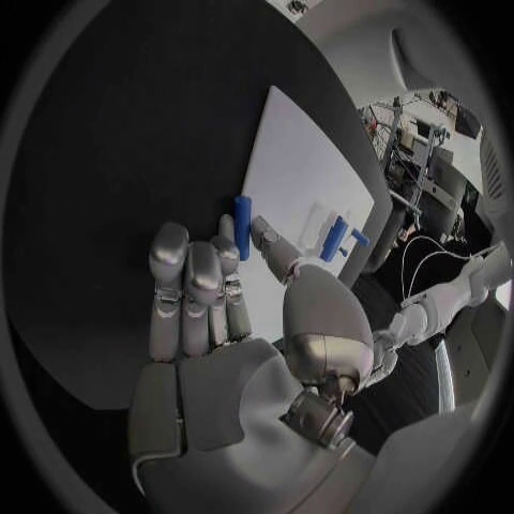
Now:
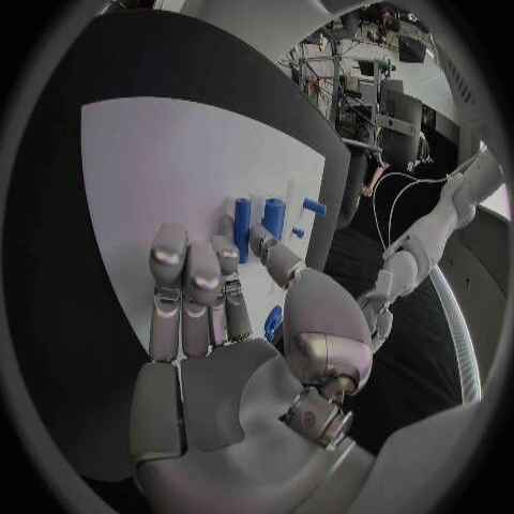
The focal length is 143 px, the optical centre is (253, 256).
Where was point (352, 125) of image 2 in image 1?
[399, 179]
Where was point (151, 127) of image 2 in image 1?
[298, 131]
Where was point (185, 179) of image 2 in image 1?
[303, 175]
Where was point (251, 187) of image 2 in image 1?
[329, 202]
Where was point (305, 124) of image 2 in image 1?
[368, 171]
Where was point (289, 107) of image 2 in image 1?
[363, 155]
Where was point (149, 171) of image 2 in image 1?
[288, 157]
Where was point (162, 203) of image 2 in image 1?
[286, 182]
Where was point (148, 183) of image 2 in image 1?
[285, 164]
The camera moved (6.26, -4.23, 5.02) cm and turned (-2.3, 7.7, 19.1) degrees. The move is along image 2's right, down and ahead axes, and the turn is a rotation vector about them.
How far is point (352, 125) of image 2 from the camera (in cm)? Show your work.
In image 1: (399, 179)
Lens distortion: too large to triangulate
Depth ≈ 86.4 cm
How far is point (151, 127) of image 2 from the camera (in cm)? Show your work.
In image 1: (298, 131)
Lens distortion: too large to triangulate
Depth ≈ 6.8 cm
